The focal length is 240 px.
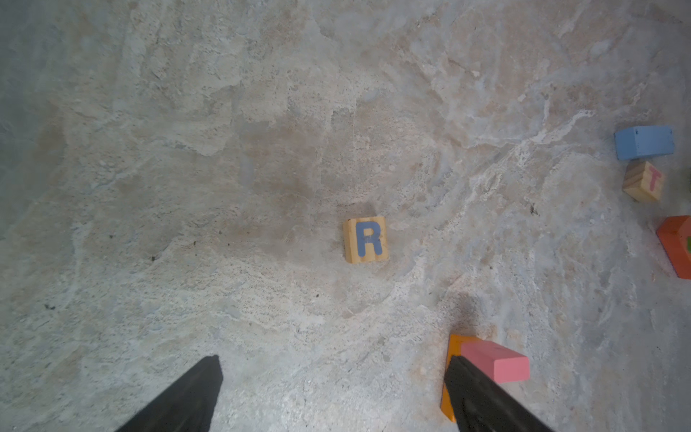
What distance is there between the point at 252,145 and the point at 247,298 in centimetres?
10.1

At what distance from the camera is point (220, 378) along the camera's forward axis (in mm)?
91

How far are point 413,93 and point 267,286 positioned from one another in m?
0.19

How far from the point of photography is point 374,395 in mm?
186

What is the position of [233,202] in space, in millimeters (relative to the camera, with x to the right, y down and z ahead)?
(-71, -18, 169)

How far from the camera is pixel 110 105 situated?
155 millimetres

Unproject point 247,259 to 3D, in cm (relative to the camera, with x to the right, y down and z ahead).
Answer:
(-6.1, 1.9, 17.0)

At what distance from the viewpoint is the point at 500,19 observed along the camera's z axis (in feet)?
0.77

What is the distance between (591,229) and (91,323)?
1.402 feet

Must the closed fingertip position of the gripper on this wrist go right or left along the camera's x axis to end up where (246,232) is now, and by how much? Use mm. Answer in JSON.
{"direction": "left", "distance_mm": 61}

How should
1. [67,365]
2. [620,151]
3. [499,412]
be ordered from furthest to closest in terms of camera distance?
1. [620,151]
2. [67,365]
3. [499,412]

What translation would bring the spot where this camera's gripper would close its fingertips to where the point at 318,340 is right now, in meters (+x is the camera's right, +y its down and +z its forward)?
(-0.011, 0.025, 0.085)

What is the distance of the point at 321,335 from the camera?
0.588ft

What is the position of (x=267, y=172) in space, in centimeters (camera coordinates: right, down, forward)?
(-4.9, -3.8, 17.6)

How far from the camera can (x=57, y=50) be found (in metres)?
0.15

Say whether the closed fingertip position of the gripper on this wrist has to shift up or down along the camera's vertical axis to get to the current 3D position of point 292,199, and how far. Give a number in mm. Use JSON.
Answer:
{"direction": "up", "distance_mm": 72}

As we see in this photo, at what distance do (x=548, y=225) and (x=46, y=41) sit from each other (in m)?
0.41

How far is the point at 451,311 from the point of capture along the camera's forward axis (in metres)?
0.21

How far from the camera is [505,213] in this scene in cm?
22.4

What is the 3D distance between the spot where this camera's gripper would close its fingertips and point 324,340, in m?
0.09

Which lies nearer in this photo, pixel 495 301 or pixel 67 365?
pixel 67 365

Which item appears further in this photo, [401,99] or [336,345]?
[401,99]

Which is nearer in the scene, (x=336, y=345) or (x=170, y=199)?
(x=170, y=199)

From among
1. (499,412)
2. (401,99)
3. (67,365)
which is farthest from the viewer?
(401,99)

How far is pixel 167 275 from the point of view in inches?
6.22

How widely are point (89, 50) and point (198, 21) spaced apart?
70 millimetres

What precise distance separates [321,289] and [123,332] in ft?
0.42
